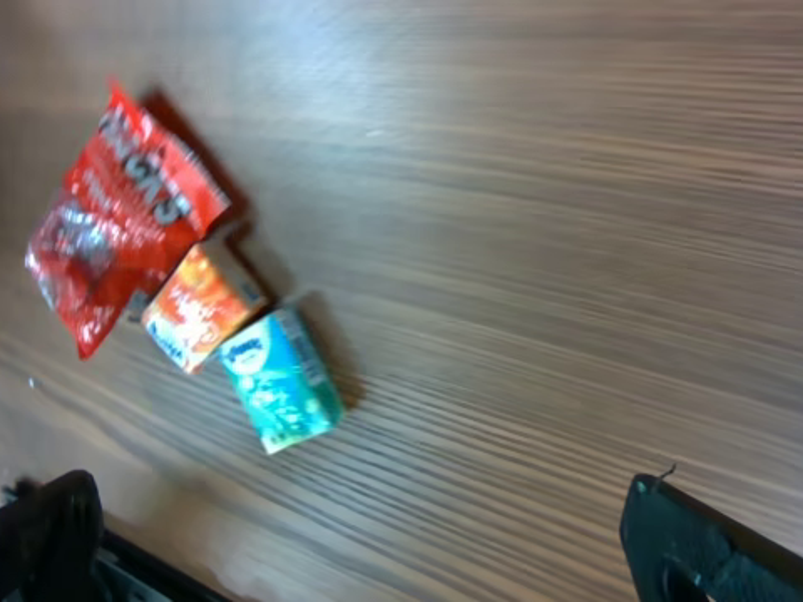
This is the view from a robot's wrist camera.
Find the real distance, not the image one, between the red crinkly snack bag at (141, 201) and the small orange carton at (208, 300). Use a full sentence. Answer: The distance separating the red crinkly snack bag at (141, 201) and the small orange carton at (208, 300) is roughly 7.3 centimetres.
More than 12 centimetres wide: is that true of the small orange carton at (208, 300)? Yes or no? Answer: no
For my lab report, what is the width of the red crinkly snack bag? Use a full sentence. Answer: A gripper closing on the red crinkly snack bag needs an opening of about 8.4 centimetres.
